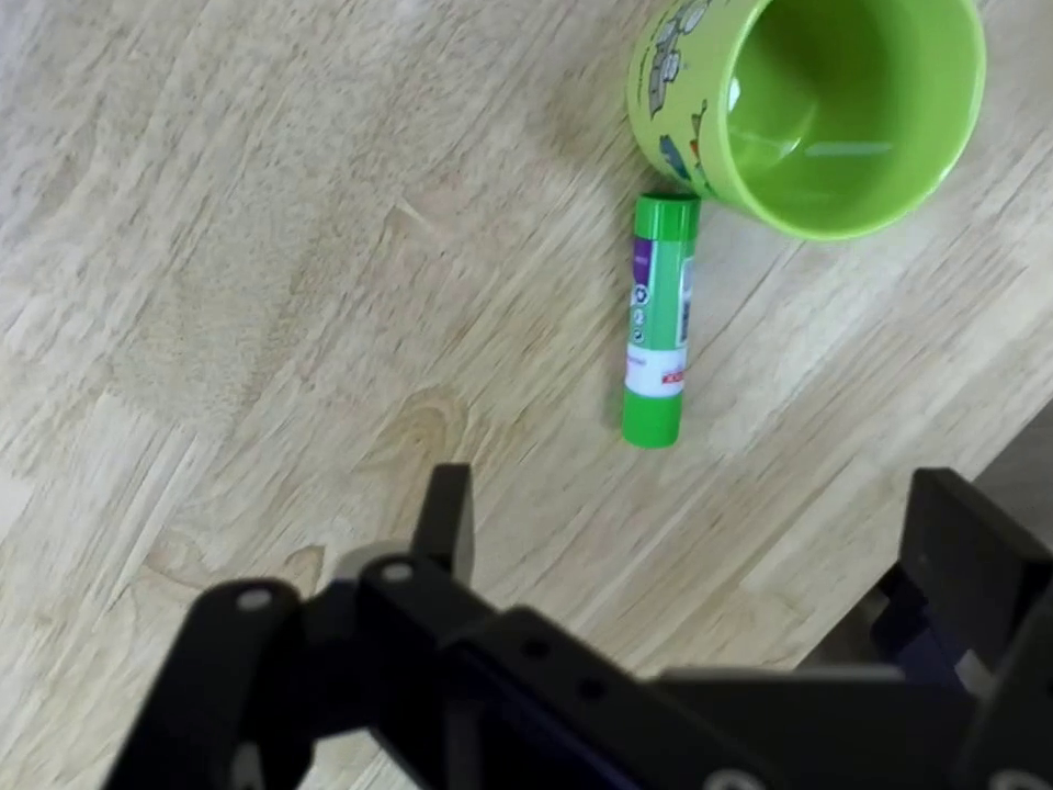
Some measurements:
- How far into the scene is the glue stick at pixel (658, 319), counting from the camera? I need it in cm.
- ~32.9 cm
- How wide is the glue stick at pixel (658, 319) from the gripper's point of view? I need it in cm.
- ~2.4 cm
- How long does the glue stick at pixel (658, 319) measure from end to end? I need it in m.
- ~0.108 m
